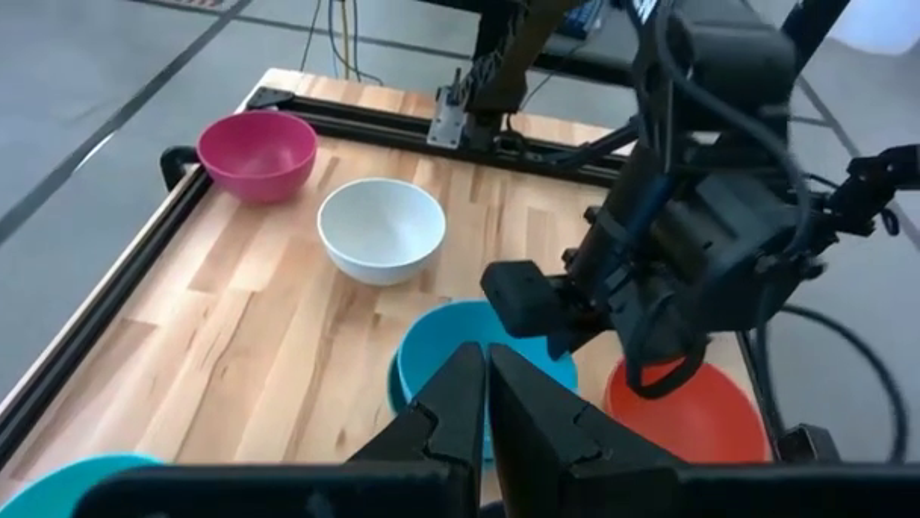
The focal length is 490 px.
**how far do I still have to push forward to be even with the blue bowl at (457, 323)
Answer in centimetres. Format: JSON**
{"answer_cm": 35.3}

